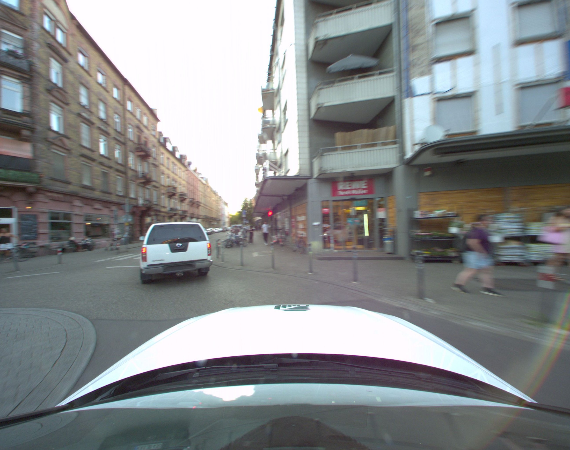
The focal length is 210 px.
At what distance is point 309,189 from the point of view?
9.79m

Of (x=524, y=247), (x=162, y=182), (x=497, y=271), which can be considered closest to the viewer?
(x=497, y=271)

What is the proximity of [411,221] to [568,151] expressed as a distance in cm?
502

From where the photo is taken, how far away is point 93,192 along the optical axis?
19.2 meters

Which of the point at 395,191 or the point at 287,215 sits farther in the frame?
the point at 287,215

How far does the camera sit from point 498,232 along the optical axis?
6.21m

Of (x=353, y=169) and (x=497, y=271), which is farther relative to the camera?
(x=353, y=169)

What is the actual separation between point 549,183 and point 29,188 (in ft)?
83.2

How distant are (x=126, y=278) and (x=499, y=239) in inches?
459

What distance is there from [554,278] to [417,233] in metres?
3.11

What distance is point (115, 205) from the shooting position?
73.0 ft

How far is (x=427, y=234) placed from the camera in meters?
7.17

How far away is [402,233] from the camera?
7.93 m

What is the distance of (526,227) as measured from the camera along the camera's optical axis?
6293 millimetres

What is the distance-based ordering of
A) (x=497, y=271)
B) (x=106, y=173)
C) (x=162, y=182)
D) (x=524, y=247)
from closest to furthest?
(x=497, y=271)
(x=524, y=247)
(x=106, y=173)
(x=162, y=182)

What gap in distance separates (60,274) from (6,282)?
1.26 metres

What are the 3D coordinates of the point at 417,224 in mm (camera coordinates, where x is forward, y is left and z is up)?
(7759, -4672, -20)

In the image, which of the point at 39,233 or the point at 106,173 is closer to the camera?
the point at 39,233

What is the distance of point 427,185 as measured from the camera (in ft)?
25.3

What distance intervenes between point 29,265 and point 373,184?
56.3 ft

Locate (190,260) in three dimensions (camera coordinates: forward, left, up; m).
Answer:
(5.93, 2.75, -1.00)

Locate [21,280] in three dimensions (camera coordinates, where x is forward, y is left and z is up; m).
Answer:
(7.35, 9.24, -1.93)

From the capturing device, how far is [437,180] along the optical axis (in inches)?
301
